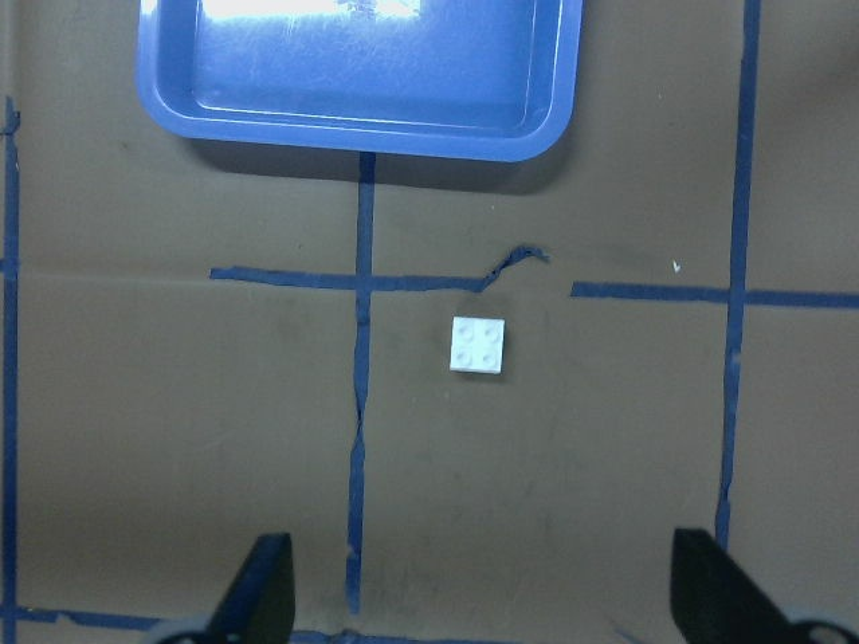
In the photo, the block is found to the right of the gripper.
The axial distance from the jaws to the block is 23 centimetres.
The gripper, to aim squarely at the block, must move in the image up.
